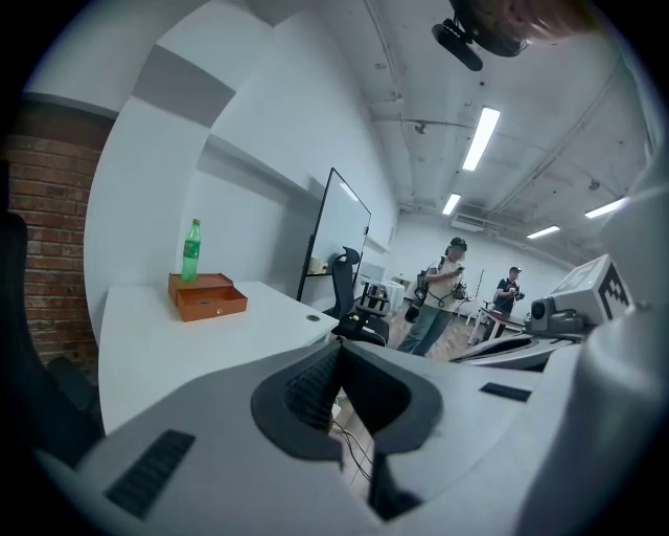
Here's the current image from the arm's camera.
**Tell me the distance from the camera to the box at pixel (208, 295). Tell me briefly.**
It's about 52 centimetres away.

**Determine the additional camera distance of point (416, 199) over point (396, 173). Tell me briefly.**
107 centimetres farther.

**Checking: how far is point (235, 162) from my camera right now? Tell me briefly.**
76 centimetres, roughly.

**What's the depth of point (385, 207) in this frame? Tell me briefly.**
Estimated at 343 centimetres.

